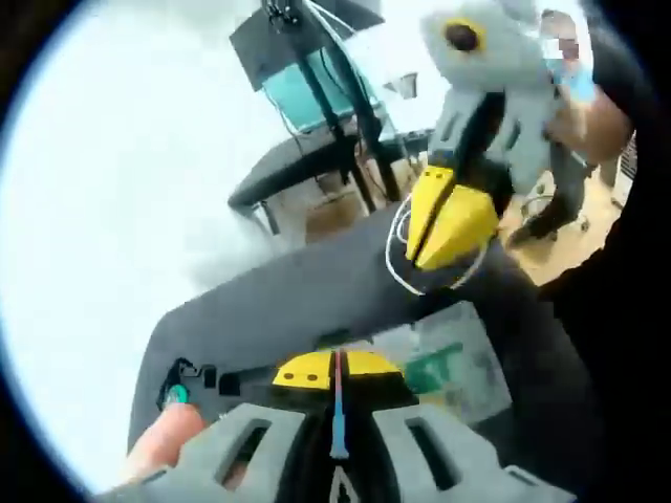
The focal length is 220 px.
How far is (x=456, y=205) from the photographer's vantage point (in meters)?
0.103

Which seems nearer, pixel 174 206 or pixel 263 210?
pixel 174 206

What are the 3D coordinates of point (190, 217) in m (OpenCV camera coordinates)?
(-0.561, -0.126, 0.689)

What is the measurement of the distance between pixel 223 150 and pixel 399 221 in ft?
3.790

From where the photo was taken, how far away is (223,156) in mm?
1009

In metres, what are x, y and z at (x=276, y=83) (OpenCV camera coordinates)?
(-0.225, -0.594, 0.595)

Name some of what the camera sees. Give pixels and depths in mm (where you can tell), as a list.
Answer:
- teal monitor [295, 97]: 638 mm
- dark desk [303, 167]: 838 mm
- dark grey toolbox [262, 305]: 262 mm
- clear plastic screw box [450, 366]

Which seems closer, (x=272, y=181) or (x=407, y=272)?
(x=407, y=272)

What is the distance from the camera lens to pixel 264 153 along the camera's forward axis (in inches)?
58.95

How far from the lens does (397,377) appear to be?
2.90 inches

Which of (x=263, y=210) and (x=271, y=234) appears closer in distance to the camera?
(x=263, y=210)

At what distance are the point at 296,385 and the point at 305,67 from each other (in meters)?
0.756

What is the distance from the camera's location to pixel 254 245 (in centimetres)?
105.7

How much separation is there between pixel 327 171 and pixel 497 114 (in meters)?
0.788

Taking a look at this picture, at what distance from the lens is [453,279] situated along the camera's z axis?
169 mm

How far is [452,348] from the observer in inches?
4.68

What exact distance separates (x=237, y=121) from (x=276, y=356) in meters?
1.571

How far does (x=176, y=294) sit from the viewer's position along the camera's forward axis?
53.0 cm
